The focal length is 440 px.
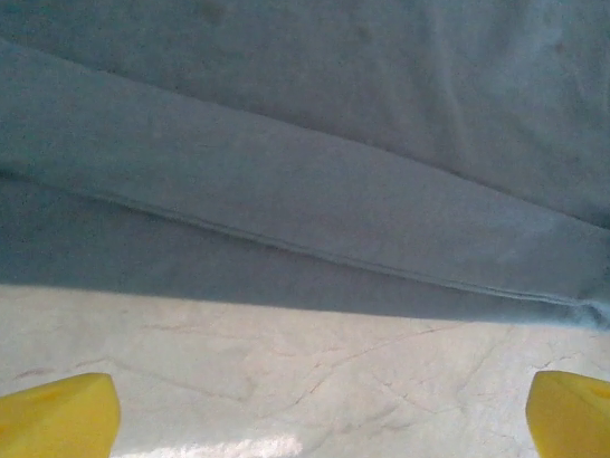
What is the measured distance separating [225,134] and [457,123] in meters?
0.137

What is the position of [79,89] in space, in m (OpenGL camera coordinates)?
(-0.076, 0.047, -0.149)

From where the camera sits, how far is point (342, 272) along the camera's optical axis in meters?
0.208

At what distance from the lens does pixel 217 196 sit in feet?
0.575

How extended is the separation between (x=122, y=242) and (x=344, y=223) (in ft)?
0.319

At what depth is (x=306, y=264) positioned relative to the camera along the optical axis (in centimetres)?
19.8

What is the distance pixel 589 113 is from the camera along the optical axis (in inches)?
12.37

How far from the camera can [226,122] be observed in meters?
0.176

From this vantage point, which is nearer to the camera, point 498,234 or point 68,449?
point 68,449

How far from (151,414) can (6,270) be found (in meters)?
0.073

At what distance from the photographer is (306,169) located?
195 mm

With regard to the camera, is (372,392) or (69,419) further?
(372,392)

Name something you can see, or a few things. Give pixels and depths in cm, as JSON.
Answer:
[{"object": "slate blue-grey short-sleeved cloth t-shirt", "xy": [325, 129], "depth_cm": 19.9}]

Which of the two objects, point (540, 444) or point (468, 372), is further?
point (468, 372)

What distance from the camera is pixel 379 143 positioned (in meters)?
0.215

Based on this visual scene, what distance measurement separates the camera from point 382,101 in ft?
0.705

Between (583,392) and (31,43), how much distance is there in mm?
176

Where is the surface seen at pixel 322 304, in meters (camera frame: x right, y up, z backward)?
(0.008, -0.035, -0.203)
